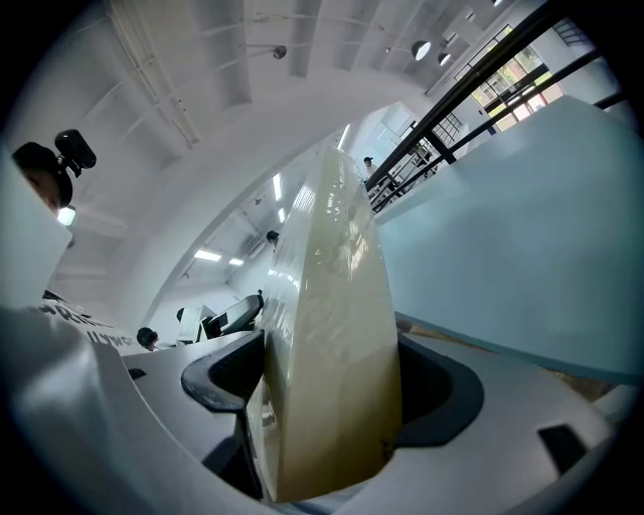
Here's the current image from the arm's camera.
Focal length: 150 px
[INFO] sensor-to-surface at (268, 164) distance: 183.0 centimetres
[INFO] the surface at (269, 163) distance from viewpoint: 183.1 centimetres
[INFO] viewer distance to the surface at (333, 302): 8.9 centimetres
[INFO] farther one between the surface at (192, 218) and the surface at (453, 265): the surface at (192, 218)
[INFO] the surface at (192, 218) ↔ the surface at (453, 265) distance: 242.5 centimetres
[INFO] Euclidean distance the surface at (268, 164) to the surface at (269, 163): 2.1 centimetres
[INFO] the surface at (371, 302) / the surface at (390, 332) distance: 2.4 centimetres
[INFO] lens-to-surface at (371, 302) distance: 9.4 centimetres
